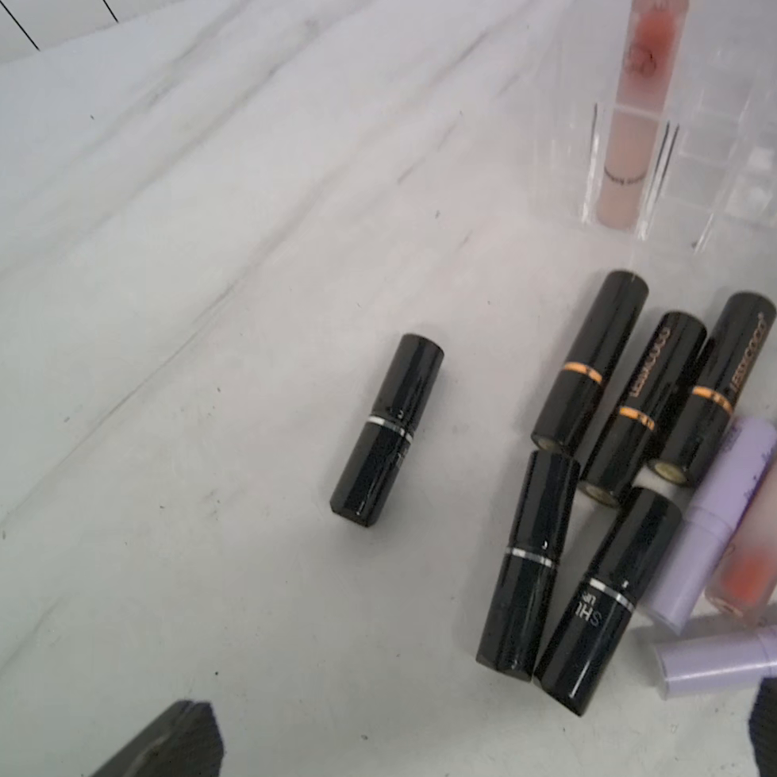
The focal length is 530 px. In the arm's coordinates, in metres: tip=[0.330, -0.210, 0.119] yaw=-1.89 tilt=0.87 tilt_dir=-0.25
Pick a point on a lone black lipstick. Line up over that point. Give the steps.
Lone black lipstick: at (386, 429)
Where the gripper would land: (474, 686)
Gap right in the picture ~ -0.033 m
Gap up in the picture ~ 0.086 m
Picture right, in the arm's axes = (cos(yaw), sin(yaw)) = (cos(-1.89), sin(-1.89)) = (-0.314, -0.949)
Picture up, in the arm's axes = (-sin(yaw), cos(yaw)) = (0.949, -0.314)
Move = gap right * picture right + gap up * picture up = -0.033 * (-0.314, -0.949) + 0.086 * (0.949, -0.314) = (0.092, 0.004) m
New position = tip + move = (0.330, -0.210) + (0.092, 0.004) = (0.422, -0.206) m
Length of the move = sqrt(0.092**2 + 0.004**2) = 0.092 m
Already lined up (within 0.02 m)? 0.092 >= 0.02, so no
